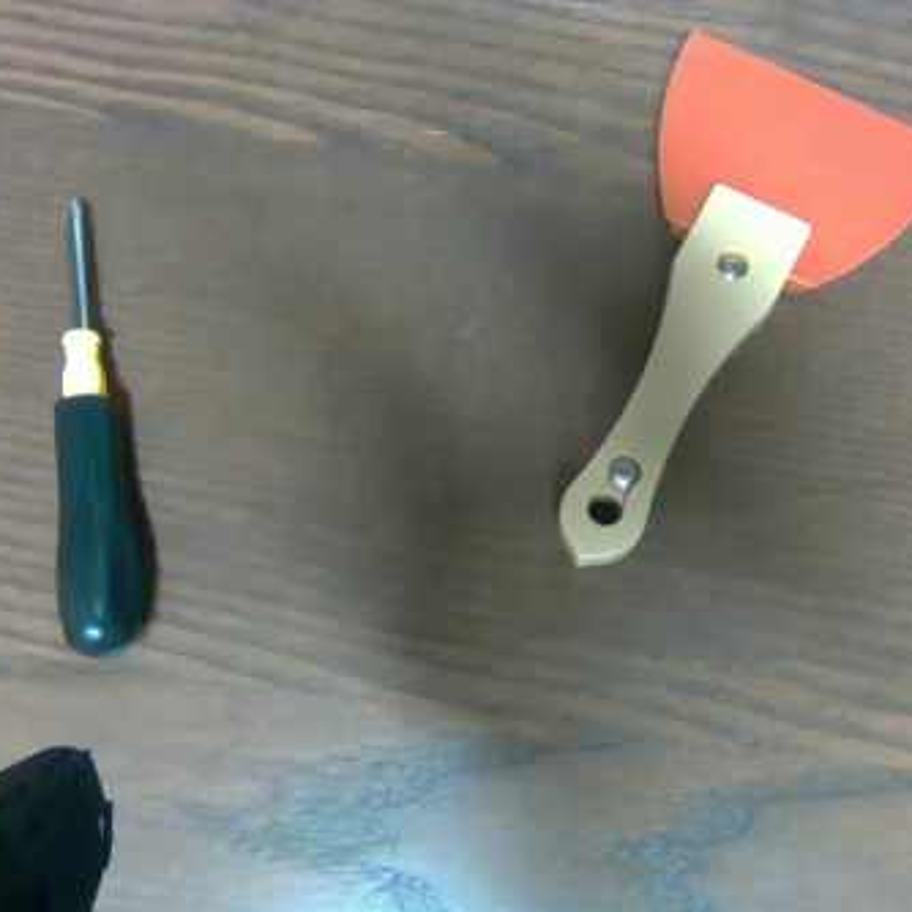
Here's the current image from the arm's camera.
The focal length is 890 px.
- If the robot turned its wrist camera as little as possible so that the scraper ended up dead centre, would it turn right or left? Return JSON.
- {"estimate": "right"}
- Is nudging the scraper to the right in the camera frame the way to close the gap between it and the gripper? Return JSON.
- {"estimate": "no"}
